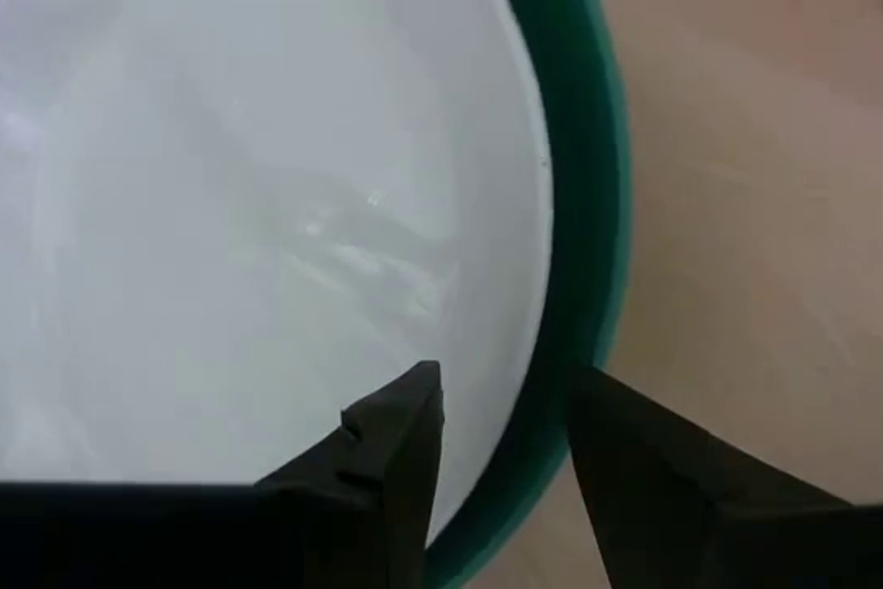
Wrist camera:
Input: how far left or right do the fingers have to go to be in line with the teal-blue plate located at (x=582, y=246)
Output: right by 2.3 cm
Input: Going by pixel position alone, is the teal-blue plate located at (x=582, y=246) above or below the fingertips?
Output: above
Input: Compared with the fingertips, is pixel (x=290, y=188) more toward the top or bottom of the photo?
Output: top
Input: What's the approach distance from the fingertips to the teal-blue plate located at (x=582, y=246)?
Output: 2.5 cm
